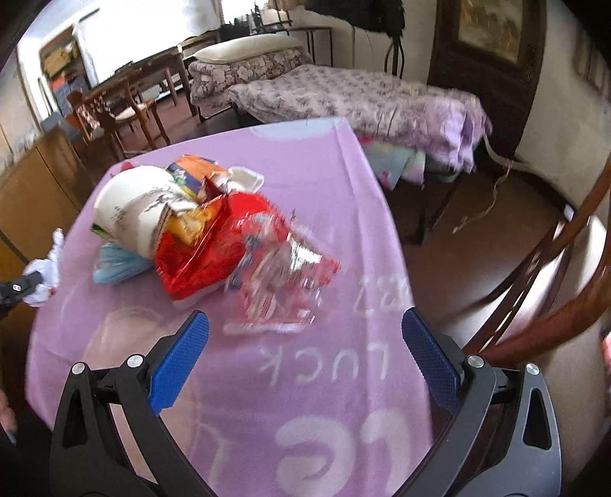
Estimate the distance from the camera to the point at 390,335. 144 mm
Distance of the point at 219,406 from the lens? 121 mm
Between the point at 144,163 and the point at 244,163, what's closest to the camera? the point at 244,163
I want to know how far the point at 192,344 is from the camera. 89 mm
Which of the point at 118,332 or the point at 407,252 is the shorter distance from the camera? the point at 118,332
